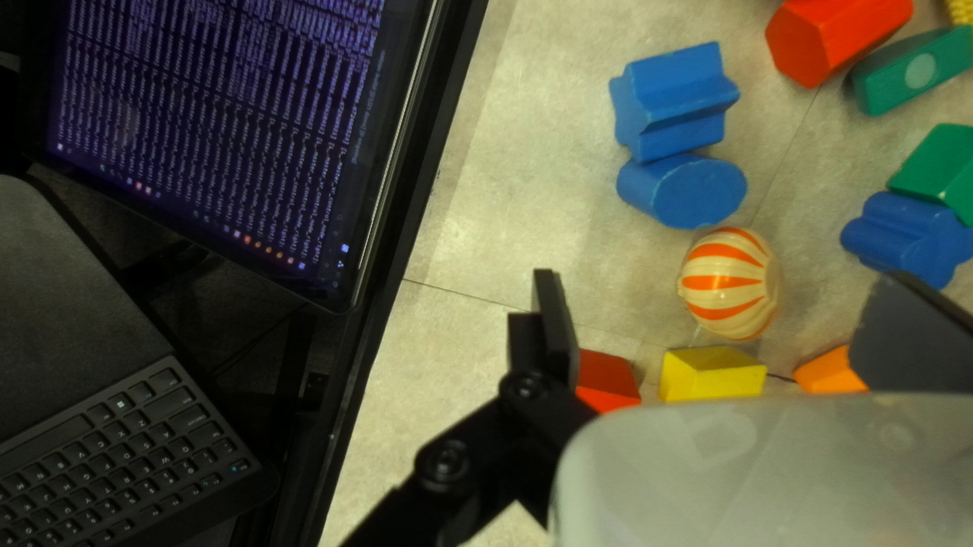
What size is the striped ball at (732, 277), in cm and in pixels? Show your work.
Physical span ≈ 5.1 cm
Edge pixels: (713, 331), (750, 230)
Apparent span = √((750 - 713)² + (331 - 230)²) = 108 px
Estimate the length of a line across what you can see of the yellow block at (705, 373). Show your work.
Physical span ≈ 5.4 cm
Edge pixels: (661, 376), (766, 369)
Apparent span = √((766 - 661)² + (376 - 369)²) = 105 px
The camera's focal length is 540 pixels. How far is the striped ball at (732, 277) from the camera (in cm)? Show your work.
Depth = focal length · physical span / apparent span = 540 · 5.1 / 108 = 25.5 cm
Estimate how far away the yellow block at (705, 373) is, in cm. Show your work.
Depth = focal length · physical span / apparent span = 540 · 5.4 / 105 = 27.8 cm
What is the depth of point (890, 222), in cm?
28.4
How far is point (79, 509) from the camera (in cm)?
46.7
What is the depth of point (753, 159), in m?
0.279
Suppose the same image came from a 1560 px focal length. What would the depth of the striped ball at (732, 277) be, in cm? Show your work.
Depth = focal length · physical span / apparent span = 1560 · 5.1 / 108 = 73.7 cm
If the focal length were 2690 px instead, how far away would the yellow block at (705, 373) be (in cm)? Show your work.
Depth = focal length · physical span / apparent span = 2690 · 5.4 / 105 = 138.3 cm
